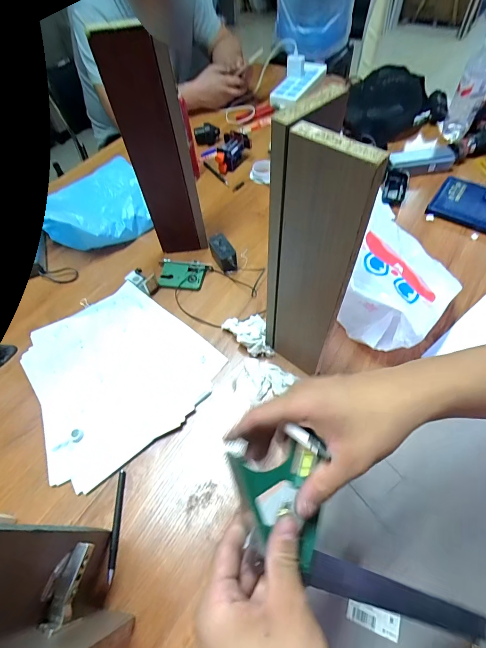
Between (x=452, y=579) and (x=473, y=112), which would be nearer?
(x=452, y=579)

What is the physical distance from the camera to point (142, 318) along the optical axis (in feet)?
2.08

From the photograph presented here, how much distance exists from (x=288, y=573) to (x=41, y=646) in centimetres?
24.5

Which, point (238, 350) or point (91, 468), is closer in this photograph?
point (91, 468)

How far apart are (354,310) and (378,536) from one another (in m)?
0.36

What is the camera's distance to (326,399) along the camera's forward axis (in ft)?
0.84

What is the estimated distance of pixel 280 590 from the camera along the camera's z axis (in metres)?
0.21

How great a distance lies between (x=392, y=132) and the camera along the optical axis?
94.1cm

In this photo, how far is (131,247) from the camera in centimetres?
77.1

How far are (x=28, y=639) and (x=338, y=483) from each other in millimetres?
314

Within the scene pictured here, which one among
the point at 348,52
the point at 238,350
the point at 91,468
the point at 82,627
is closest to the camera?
the point at 82,627

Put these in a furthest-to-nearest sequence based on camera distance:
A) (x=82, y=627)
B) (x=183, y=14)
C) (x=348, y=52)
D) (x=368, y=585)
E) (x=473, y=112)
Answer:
(x=348, y=52), (x=183, y=14), (x=473, y=112), (x=82, y=627), (x=368, y=585)

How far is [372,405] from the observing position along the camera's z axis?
243mm

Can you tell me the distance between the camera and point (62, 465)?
1.680 ft

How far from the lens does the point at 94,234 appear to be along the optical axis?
0.71 metres

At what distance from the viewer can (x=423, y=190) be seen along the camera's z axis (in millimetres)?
817

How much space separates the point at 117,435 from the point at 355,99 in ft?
3.87

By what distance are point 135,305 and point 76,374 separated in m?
0.16

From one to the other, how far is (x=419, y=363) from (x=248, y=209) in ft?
2.14

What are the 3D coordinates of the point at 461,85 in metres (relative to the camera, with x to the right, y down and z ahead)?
(0.544, -0.592, 0.823)

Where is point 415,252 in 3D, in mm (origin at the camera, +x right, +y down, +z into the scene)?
(308, -128, 592)

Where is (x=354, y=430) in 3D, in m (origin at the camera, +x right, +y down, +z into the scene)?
(0.082, 0.078, 0.242)

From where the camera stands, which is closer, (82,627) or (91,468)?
(82,627)
